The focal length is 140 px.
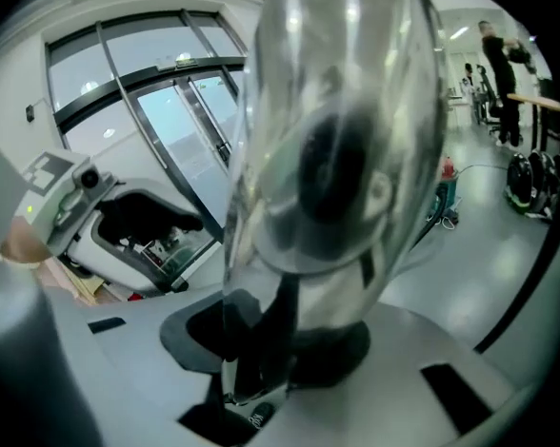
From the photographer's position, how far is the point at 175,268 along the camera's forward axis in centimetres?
165.7

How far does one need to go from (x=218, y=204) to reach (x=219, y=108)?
5.000ft

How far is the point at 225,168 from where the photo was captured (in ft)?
6.38

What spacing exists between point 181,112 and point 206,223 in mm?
1587

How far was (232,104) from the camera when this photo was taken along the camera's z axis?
6.124 ft

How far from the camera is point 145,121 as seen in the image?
1055 mm

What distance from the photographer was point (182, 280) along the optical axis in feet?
5.18

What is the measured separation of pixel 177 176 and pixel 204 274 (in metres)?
1.27

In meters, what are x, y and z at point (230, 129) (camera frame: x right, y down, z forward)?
(-0.750, -1.467, 1.912)

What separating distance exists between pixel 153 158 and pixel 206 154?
2.281 feet

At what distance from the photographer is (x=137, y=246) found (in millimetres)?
1272

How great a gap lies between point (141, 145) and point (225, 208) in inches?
55.12

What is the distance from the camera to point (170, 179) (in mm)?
1431

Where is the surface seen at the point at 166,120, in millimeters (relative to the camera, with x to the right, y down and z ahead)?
(-1434, -1307, 1245)

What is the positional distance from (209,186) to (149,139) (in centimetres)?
99.0

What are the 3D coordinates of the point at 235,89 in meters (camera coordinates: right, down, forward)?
(-0.718, -2.289, 1.816)

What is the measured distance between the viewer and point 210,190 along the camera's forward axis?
1.84 m

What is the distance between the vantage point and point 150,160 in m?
1.23
